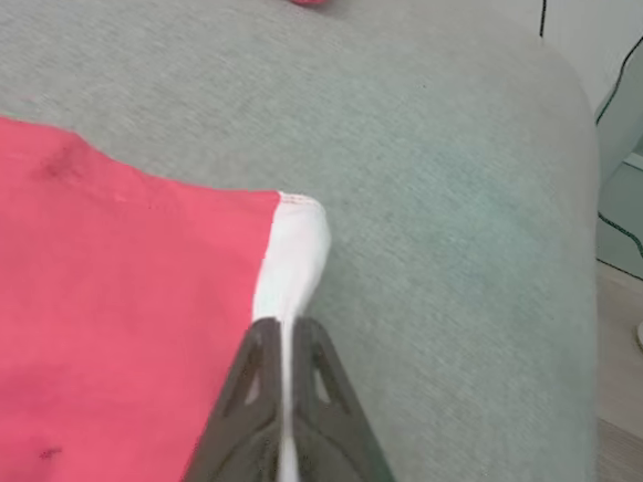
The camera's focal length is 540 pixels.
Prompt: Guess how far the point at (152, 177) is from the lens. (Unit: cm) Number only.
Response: 16.0

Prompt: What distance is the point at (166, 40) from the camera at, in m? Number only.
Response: 0.225

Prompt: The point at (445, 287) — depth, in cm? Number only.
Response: 18.6

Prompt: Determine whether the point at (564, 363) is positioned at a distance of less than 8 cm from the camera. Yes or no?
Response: no

